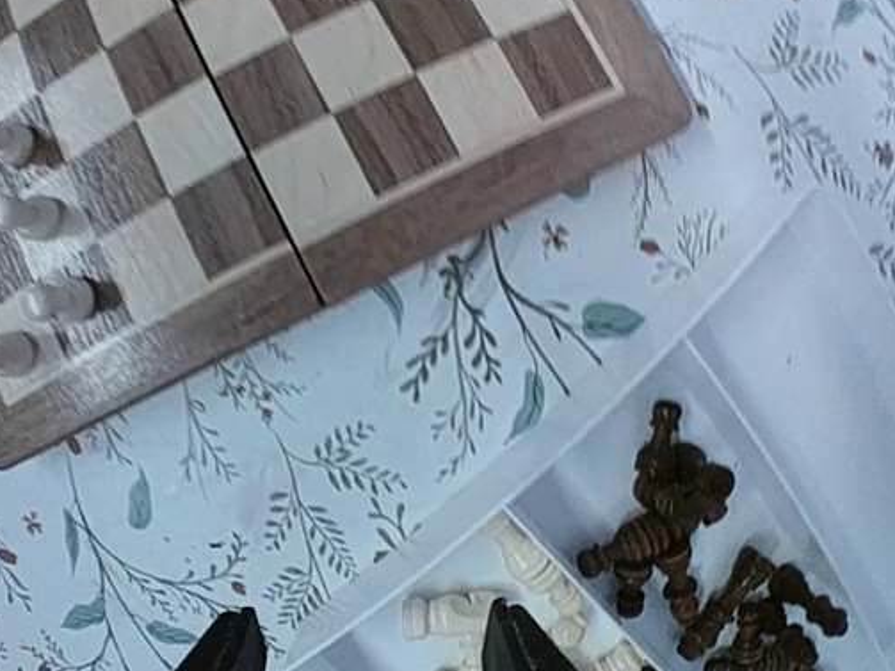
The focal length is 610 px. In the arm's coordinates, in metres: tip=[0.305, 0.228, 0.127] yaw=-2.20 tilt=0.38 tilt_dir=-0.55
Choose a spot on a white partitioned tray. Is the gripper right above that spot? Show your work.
White partitioned tray: at (789, 365)
Going straight down, the gripper lands at: (378, 449)
Offset right in the picture ≈ 0.169 m
Offset up in the picture ≈ 0.024 m
Picture right, in the arm's axes = (cos(yaw), sin(yaw)) = (cos(-2.20), sin(-2.20)) = (-0.589, -0.808)
Picture up, in the arm's axes = (-sin(yaw), cos(yaw)) = (0.808, -0.589)
Move = offset right × picture right + offset up × picture up = 0.169 × (-0.589, -0.808) + 0.024 × (0.808, -0.589) = (-0.080, -0.151) m
Target = tip + move = (0.305, 0.228) + (-0.080, -0.151) = (0.225, 0.077) m
Distance to move = √((-0.080)² + (-0.151)²) = 0.171 m
Lined up (within 0.02 m)? 0.171 ≥ 0.02, so no
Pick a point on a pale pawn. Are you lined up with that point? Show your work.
Pale pawn: at (6, 141)
Going straight down, the gripper lands at: (378, 449)
Offset right in the picture ≈ -0.122 m
Offset up in the picture ≈ 0.113 m
Picture right, in the arm's axes = (cos(yaw), sin(yaw)) = (cos(-2.20), sin(-2.20)) = (-0.589, -0.808)
Picture up, in the arm's axes = (-sin(yaw), cos(yaw)) = (0.808, -0.589)
Move = offset right × picture right + offset up × picture up = -0.122 × (-0.589, -0.808) + 0.113 × (0.808, -0.589) = (0.163, 0.032) m
Target = tip + move = (0.305, 0.228) + (0.163, 0.032) = (0.468, 0.260) m
Distance to move = √(0.163² + 0.032²) = 0.166 m
Lined up (within 0.02 m)? 0.166 ≥ 0.02, so no
